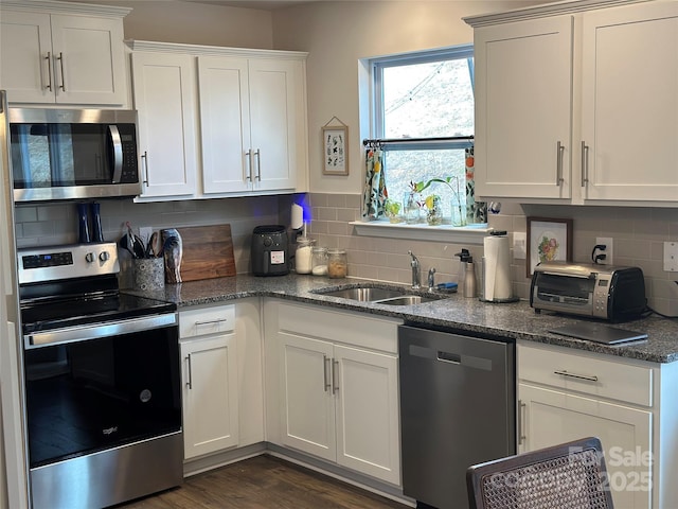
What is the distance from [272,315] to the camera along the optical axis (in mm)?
4395

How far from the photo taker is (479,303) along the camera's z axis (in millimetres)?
3861

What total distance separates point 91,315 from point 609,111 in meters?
2.29

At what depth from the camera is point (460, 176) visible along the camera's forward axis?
431 centimetres

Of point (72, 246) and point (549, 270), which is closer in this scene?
point (549, 270)

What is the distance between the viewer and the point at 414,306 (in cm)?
380

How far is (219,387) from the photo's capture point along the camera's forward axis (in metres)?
4.32

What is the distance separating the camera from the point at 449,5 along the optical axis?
4.12m

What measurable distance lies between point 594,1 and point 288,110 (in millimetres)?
2057

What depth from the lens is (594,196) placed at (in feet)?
10.9

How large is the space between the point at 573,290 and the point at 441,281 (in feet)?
3.18

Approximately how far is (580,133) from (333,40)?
1844mm

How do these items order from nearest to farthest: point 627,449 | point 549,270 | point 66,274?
point 627,449
point 549,270
point 66,274

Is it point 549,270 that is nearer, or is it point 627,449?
point 627,449

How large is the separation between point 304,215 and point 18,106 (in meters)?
1.74

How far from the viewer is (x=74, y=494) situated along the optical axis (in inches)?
149

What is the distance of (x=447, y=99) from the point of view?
432cm

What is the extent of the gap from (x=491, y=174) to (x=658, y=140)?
750 millimetres

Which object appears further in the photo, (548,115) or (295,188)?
(295,188)

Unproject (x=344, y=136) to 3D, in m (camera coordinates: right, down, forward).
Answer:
(0.03, -0.64, 4.72)

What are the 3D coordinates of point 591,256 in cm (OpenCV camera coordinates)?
(106, 1, 365)

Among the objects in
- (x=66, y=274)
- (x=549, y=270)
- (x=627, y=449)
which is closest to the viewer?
(x=627, y=449)

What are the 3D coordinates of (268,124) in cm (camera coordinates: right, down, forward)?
(-39, -71, 478)
